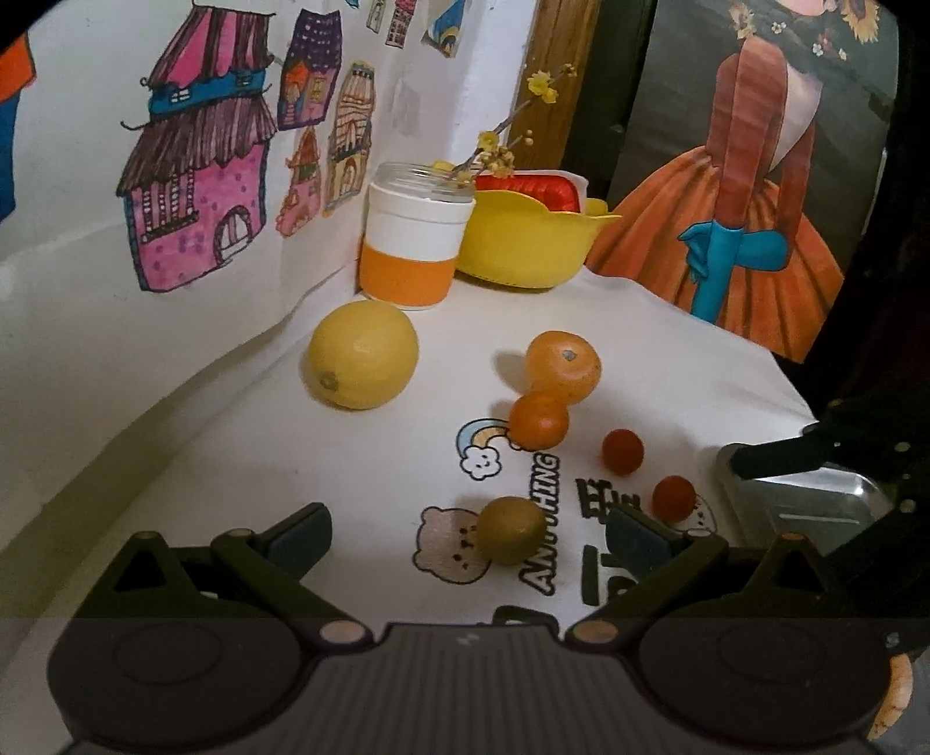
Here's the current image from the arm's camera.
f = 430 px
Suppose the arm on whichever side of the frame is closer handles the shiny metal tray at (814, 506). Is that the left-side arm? no
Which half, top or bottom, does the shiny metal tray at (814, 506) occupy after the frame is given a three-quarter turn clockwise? top
